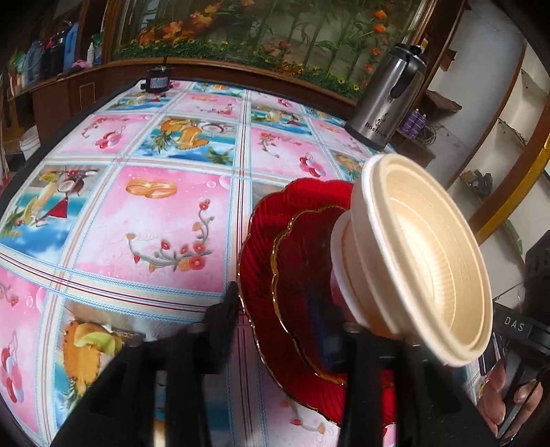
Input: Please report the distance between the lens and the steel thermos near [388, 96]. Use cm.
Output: Estimated at 37.1 cm.
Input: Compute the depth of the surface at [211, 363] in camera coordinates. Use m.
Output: Somewhere near 0.066 m.
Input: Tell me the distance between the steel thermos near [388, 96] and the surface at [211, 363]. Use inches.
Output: roughly 22.2 in
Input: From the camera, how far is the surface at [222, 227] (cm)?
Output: 17.7 cm.
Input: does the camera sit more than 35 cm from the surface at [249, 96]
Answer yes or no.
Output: yes
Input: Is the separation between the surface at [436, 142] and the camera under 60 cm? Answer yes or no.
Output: no
